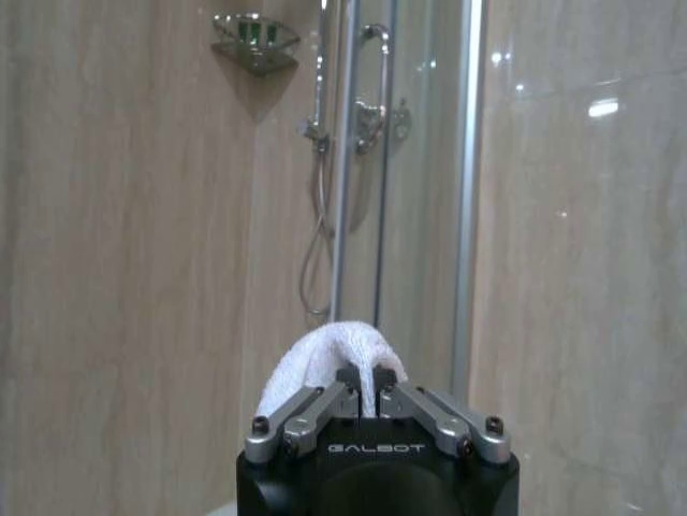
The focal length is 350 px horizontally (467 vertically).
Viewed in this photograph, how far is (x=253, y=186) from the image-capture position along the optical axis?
1.39 meters

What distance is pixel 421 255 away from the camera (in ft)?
3.18

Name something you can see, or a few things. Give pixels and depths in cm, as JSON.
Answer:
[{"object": "towel", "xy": [326, 366], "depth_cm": 22.3}]

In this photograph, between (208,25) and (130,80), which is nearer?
(130,80)

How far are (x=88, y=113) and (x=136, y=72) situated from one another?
17.4 cm

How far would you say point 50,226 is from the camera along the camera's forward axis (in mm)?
904

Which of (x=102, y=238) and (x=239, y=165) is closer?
(x=102, y=238)

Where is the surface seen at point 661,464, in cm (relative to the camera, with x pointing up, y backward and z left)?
(-28.3, -65.5, -58.9)

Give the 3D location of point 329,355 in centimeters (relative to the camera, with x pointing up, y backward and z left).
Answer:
(-4.4, -22.5, 1.3)

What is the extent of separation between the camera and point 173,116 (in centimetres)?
115.1

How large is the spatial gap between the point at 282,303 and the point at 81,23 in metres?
0.83

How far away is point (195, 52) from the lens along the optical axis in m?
1.20

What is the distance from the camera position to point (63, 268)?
0.93 metres

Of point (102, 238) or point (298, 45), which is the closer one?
point (102, 238)

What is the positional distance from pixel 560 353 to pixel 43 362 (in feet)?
4.16

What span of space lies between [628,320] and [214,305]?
4.011 feet

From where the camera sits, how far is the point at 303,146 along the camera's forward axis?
1.25 m

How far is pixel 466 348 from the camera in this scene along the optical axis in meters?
0.87
